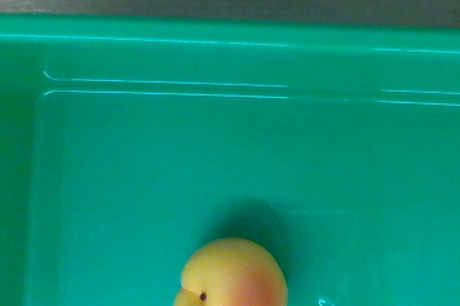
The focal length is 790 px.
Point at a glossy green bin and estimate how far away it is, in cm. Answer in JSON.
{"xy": [450, 189], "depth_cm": 45.5}
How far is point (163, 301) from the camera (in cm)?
45.4
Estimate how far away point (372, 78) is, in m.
0.414
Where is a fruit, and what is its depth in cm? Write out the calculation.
Location: (231, 298)
Edges: (177, 295), (287, 295)
Apparent size = 287 − 177 = 110 px
Actual size ≈ 5.8 cm
Depth = focal length × actual size ÷ apparent size = 790 × 5.8 ÷ 110 = 41.7 cm
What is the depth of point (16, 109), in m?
0.439
